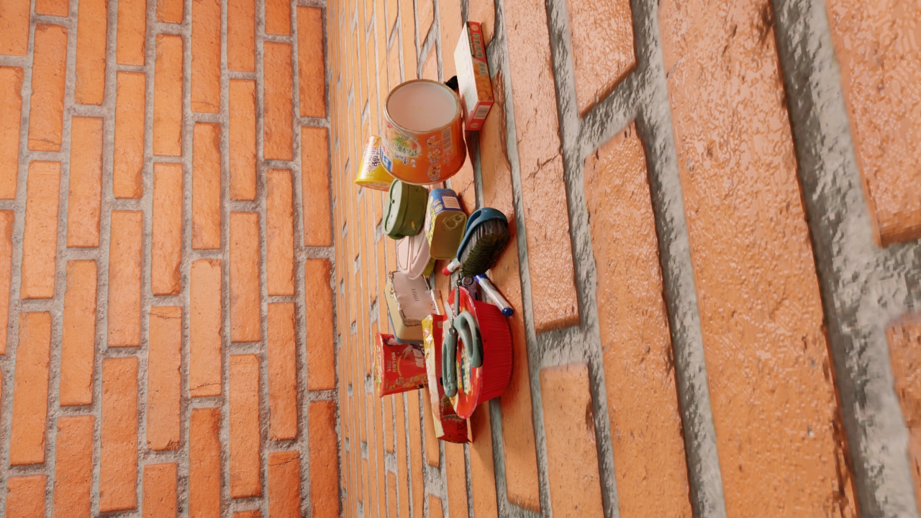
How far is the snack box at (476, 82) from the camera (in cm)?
105.0
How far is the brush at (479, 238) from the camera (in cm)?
97.3
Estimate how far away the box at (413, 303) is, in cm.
134.9
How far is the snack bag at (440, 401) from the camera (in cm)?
110.2
